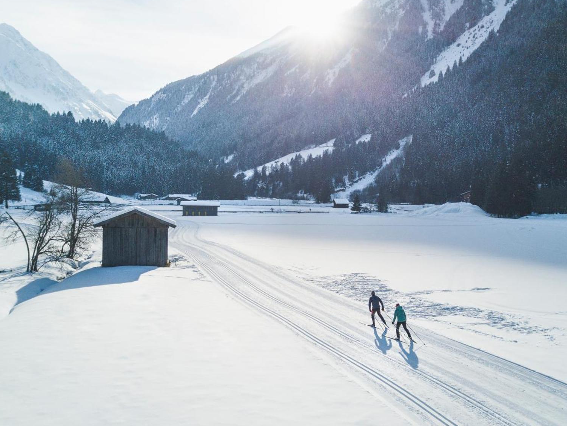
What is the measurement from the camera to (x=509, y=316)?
19.2m

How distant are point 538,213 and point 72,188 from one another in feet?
250

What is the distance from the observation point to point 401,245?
1777 inches

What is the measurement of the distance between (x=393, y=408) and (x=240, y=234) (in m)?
48.3

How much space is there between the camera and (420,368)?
13197 millimetres

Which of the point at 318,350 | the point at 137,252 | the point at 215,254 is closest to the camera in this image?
the point at 318,350

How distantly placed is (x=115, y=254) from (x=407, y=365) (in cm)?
2599

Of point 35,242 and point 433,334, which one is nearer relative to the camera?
point 433,334

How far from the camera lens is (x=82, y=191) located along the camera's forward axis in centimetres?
4186

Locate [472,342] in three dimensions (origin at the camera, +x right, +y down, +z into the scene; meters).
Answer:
(7.11, 4.86, 15.60)

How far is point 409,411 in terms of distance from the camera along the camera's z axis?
1036 centimetres

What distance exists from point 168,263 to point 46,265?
10.5 meters

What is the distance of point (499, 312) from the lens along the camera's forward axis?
19.9 metres

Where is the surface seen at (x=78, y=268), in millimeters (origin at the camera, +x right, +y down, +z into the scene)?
(-18223, 4907, 38035)

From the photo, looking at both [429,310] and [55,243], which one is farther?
[55,243]

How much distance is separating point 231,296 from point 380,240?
97.3 feet

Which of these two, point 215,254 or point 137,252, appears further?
point 215,254

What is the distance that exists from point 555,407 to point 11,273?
35.2 meters

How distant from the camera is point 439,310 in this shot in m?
20.7

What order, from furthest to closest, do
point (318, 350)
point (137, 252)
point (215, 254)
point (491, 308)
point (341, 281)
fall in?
point (215, 254)
point (137, 252)
point (341, 281)
point (491, 308)
point (318, 350)

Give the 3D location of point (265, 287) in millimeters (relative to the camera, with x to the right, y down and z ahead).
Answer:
(-1081, 4561, 25932)

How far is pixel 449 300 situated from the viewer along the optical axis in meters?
22.5

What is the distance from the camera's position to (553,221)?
6259 centimetres
